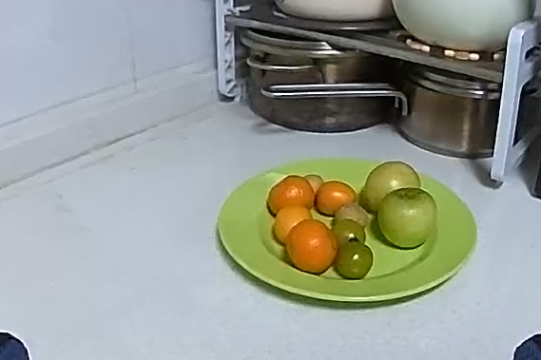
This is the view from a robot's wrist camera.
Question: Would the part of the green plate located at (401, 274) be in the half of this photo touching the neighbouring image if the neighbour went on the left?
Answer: no

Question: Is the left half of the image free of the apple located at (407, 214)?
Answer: yes

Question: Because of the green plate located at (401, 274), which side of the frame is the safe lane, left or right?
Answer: left

